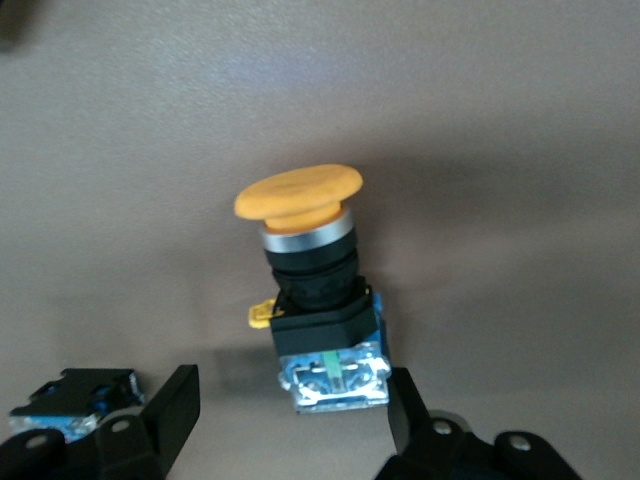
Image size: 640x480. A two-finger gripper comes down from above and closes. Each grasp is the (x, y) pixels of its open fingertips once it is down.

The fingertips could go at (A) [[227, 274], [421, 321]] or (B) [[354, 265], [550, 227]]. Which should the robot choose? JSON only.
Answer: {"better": "A", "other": "finger_hits_object"}

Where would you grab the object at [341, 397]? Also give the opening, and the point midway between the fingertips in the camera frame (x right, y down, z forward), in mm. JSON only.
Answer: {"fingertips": [[228, 291], [407, 270]], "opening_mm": 65, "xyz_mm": [-3, 14, 137]}

